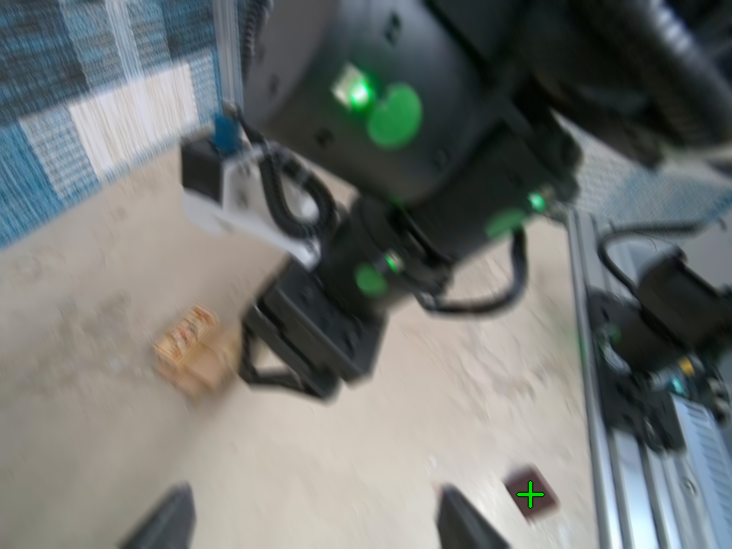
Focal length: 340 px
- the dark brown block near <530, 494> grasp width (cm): 3.2
